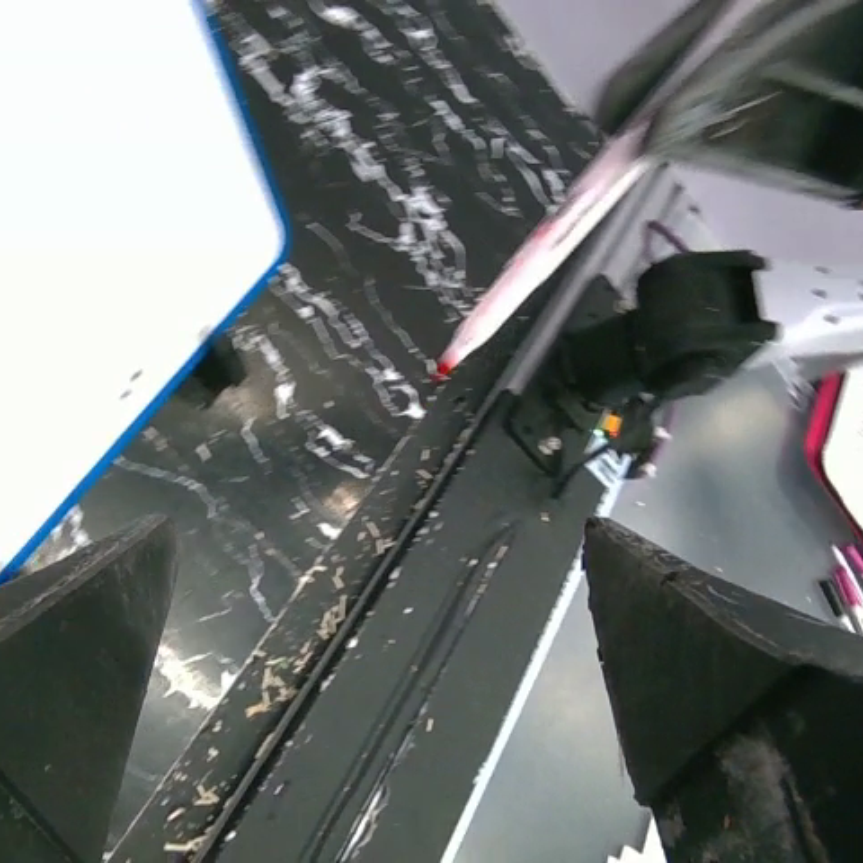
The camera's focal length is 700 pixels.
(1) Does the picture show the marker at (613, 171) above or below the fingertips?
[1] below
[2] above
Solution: [2] above
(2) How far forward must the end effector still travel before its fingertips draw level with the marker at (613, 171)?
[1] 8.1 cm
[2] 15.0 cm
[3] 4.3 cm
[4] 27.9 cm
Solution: [1] 8.1 cm
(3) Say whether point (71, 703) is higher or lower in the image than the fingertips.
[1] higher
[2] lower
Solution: [2] lower
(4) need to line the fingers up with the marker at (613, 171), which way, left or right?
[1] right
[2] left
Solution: [1] right
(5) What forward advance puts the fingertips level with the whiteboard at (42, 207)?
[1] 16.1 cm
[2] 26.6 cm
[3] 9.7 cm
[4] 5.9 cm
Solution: [1] 16.1 cm
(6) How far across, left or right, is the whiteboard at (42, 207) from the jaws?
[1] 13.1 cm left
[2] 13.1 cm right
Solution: [1] 13.1 cm left
